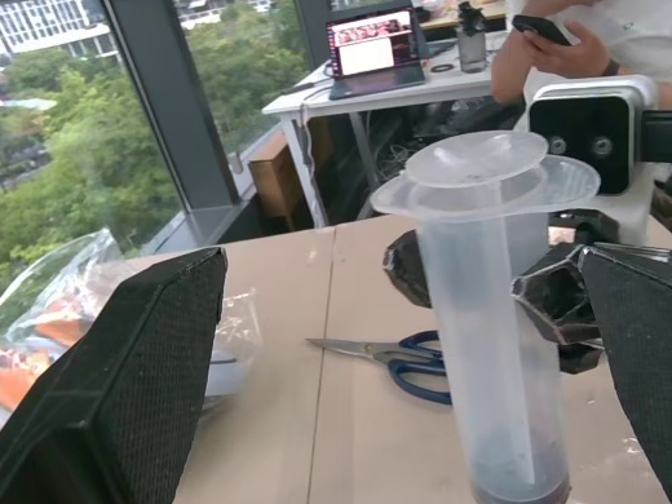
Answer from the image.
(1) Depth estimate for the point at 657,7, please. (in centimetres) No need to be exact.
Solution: 85
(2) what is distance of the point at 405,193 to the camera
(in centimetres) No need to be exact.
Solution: 15
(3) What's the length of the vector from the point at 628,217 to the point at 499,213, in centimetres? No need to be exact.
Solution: 9
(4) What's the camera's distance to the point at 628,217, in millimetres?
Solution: 195
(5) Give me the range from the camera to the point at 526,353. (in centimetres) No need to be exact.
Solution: 16
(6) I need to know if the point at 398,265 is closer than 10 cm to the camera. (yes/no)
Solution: No.
